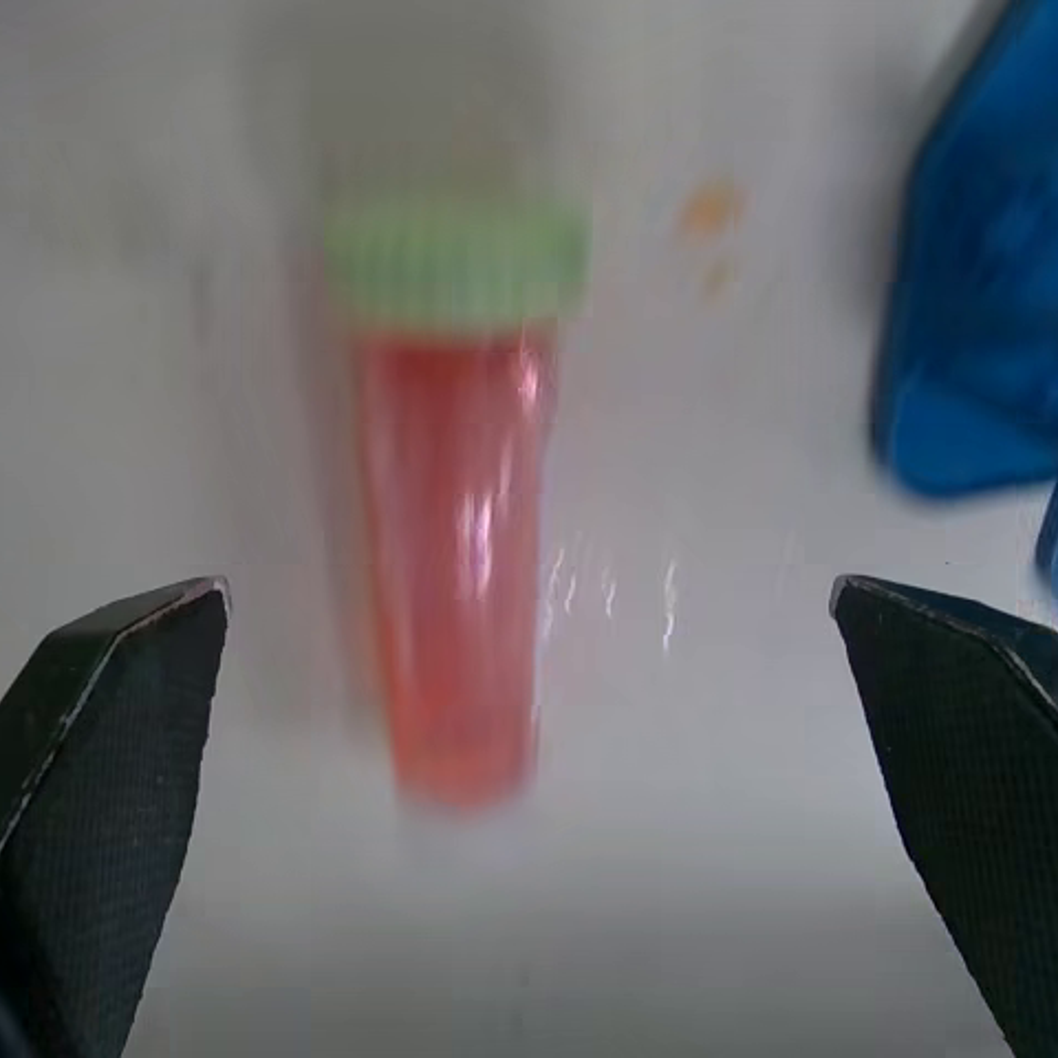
Q1. How wide should I open the fingers to get around the green cap? (Unit: m) Reply in plain English.
A1. In reality, the green cap is 0.018m wide.

Q2. Range to the green cap? (Unit: m) Reply in plain English.
A2. The green cap is at a depth of 0.119m.

Q3. Need to know how long the green cap is before moving on. (Unit: m) Reply in plain English.
A3. Judging from the image, the green cap is about 0.038m long.

